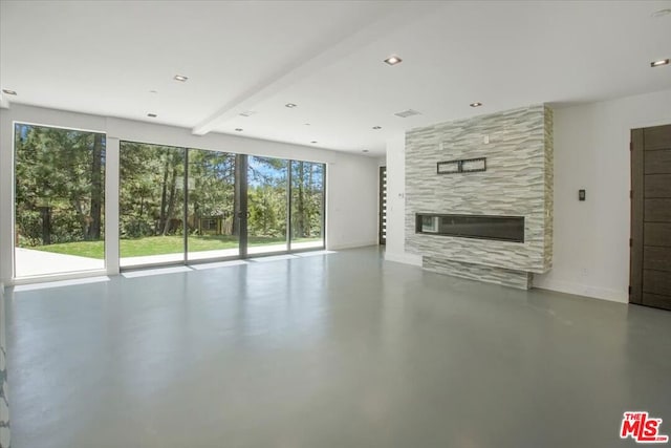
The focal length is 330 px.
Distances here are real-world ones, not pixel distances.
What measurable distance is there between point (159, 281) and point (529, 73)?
600cm

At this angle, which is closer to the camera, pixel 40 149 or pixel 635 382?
pixel 635 382

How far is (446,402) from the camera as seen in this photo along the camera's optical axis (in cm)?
215

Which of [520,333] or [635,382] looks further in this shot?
[520,333]

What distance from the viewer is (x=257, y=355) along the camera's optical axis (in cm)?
281

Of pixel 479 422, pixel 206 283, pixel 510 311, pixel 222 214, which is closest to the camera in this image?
pixel 479 422

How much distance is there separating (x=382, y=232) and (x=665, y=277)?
6876 mm

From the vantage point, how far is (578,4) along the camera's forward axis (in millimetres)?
2404

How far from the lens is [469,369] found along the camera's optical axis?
8.44ft

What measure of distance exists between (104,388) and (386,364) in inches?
80.5

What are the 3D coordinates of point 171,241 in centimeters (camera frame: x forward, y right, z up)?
(684, -341, -37)

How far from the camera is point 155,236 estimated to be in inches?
261

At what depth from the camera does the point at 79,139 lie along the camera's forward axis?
5742mm

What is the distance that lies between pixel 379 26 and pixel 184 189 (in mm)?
5582

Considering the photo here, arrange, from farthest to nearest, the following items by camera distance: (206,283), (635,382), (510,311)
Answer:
(206,283) > (510,311) > (635,382)

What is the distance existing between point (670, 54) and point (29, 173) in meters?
8.47

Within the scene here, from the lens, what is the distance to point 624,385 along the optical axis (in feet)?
7.77

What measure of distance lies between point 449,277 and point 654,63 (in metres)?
3.84

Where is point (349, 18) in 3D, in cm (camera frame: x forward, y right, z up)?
(266, 11, 166)

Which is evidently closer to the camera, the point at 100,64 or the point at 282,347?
the point at 282,347

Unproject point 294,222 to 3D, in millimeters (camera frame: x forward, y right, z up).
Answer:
(8789, -1108, 28)

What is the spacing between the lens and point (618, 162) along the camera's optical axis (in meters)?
4.50

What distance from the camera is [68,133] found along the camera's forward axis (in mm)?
5656
